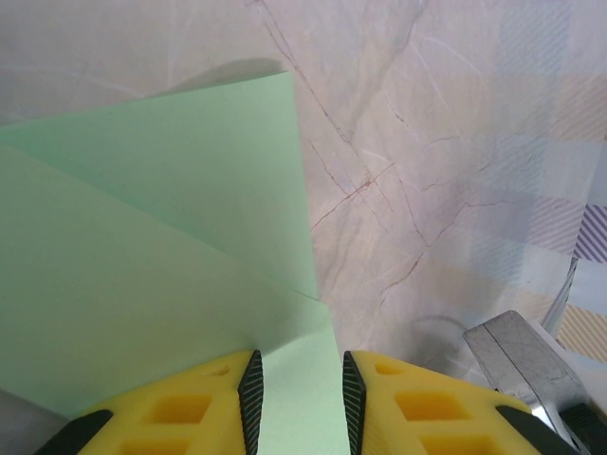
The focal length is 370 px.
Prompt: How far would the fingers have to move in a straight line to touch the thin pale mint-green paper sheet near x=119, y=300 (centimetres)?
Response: Distance is 4.8 cm.

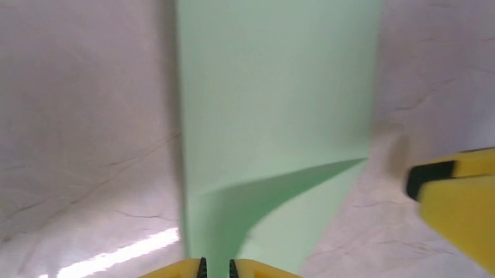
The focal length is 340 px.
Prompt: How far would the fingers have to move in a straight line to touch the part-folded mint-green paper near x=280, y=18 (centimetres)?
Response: Distance is 10.0 cm.

